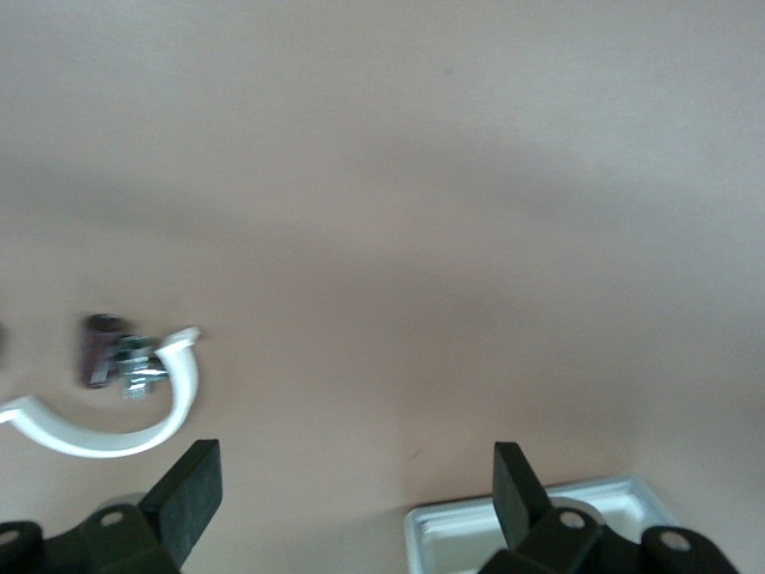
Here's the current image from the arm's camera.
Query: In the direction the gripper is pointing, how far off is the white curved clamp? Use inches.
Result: 9.8 inches
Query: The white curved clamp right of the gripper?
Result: no
